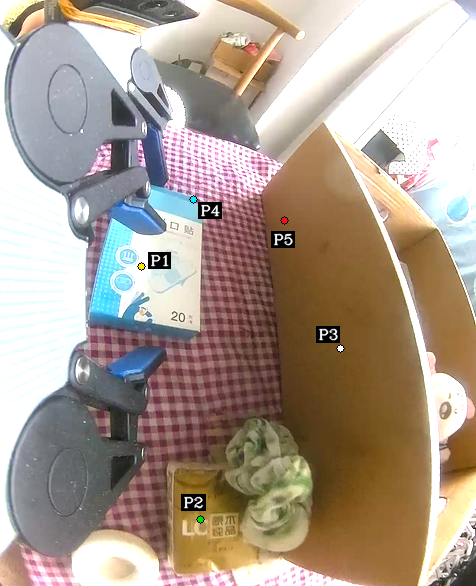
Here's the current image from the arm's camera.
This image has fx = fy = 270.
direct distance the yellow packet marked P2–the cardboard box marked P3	13.1 cm.
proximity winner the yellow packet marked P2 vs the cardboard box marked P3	The yellow packet.
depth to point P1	16.6 cm.
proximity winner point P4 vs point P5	Point P4.
